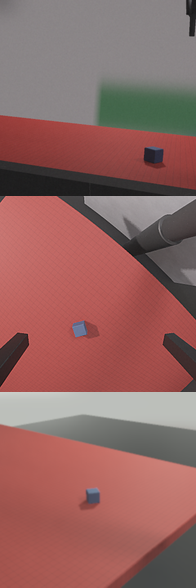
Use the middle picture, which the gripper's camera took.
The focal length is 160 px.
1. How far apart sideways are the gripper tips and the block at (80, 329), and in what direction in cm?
left 2.4 centimetres
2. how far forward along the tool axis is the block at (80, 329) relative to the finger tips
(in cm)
27.0 centimetres
